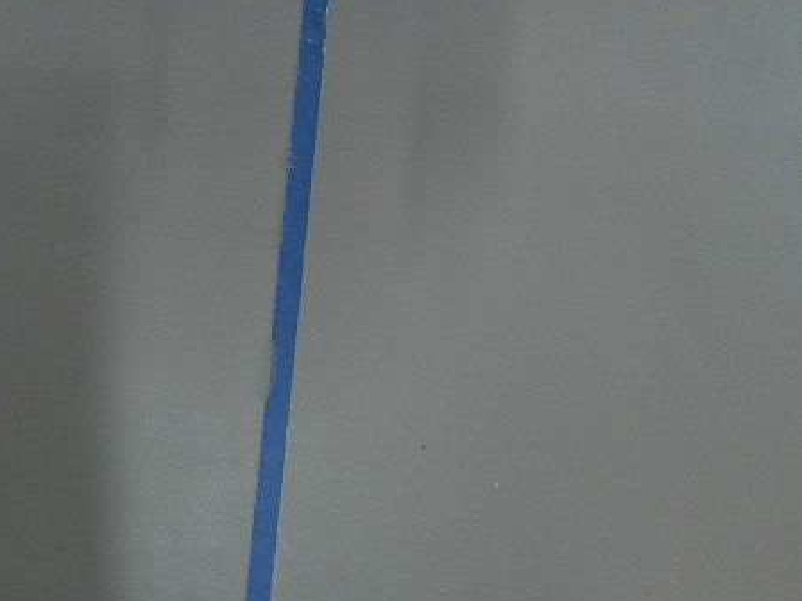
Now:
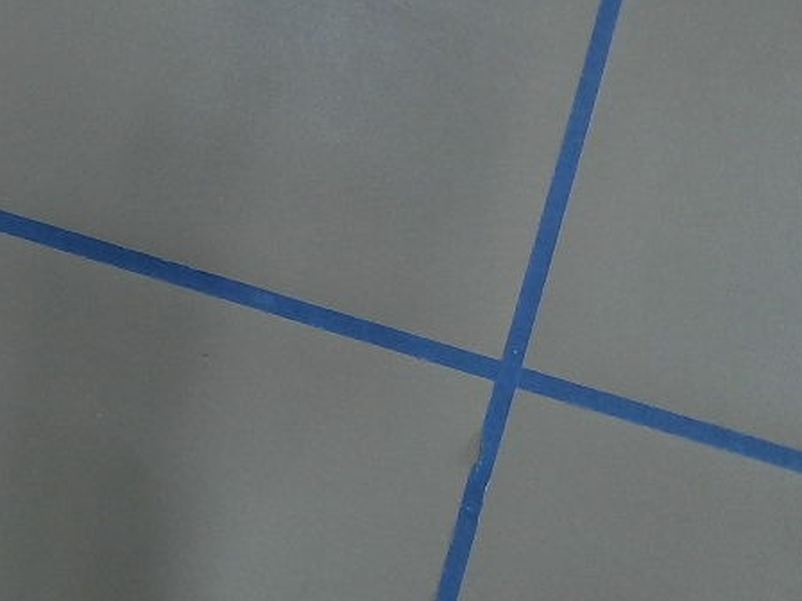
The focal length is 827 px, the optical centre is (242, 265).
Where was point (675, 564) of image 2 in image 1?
[568, 56]
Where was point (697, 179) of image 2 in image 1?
out of view
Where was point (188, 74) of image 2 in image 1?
out of view
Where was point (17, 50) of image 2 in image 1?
out of view
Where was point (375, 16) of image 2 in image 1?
out of view
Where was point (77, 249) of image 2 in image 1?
out of view
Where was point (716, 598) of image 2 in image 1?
[623, 87]
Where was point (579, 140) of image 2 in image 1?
out of view
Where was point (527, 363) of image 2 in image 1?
out of view
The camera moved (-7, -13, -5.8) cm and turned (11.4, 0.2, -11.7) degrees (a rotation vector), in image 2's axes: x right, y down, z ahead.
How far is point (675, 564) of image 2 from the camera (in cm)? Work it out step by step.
Match in image 1: (568, 56)
Lens distortion: small
Corrected for the turn = (568, 56) rotated by (-11.4, -0.2, 11.7) degrees = (576, 292)
Shift in y = 292 - 564 = -272 px
Pixels from centre = 292 - 265 = 27 px
Depth = (focal length * move down - pixels from centre * move ahead) / shift = (827 * (-13) - 27 * (-5.8)) / (-272) = (-10751 - (-156.6)) / (-272) = -10594.4 / (-272) = 38.9 cm
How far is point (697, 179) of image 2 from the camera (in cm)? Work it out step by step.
Match in image 1: out of view, so can't triangulate
Depth by eye ≈ 40.2 cm
